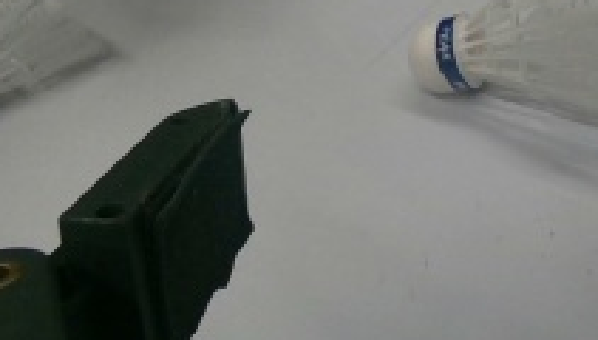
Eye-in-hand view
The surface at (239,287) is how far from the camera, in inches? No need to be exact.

Somewhere near 7 in.

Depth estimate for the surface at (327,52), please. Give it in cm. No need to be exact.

26 cm or so.

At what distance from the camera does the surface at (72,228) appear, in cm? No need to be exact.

Around 7 cm.

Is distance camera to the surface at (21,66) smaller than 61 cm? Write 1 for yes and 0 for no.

1

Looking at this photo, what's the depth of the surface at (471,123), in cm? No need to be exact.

The depth is 20 cm.

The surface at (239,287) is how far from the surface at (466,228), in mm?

67 mm

